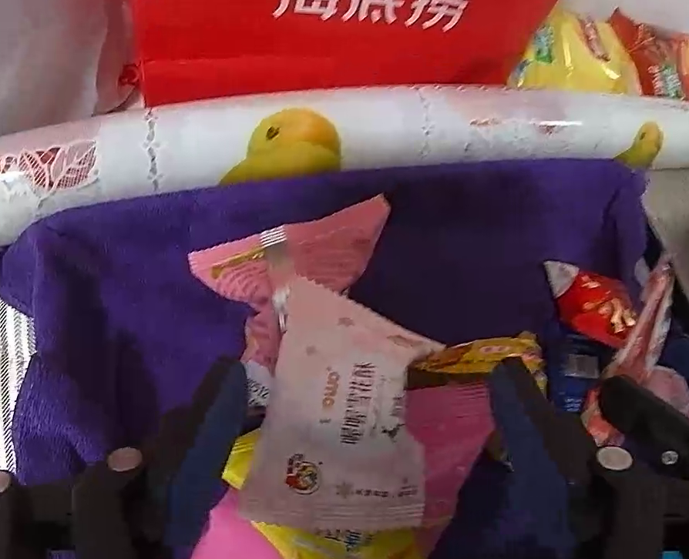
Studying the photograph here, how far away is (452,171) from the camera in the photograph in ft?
0.76

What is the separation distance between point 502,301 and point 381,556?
15.3cm

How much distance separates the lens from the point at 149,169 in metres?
0.18

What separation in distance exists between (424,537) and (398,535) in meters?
0.01

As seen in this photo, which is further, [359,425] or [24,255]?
[24,255]

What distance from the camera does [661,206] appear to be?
323 millimetres

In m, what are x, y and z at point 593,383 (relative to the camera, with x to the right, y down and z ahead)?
(0.124, 0.055, 0.212)

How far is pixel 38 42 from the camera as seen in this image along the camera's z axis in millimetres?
159

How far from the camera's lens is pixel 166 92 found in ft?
0.72

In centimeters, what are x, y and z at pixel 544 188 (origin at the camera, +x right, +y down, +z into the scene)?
(11.6, -5.2, 25.4)

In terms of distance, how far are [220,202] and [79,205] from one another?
0.201 ft

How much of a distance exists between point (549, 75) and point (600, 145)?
0.07 m

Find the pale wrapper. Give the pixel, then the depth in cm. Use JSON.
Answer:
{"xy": [337, 426], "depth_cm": 12.6}

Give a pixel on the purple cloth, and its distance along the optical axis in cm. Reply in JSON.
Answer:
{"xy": [106, 326], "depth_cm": 18.2}

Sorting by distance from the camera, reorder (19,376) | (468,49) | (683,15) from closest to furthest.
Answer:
(19,376) → (468,49) → (683,15)

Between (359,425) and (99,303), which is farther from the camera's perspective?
(99,303)

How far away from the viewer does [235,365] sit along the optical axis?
4.35 inches

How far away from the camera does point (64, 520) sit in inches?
2.60

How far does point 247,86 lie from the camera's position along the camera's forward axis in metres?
0.23
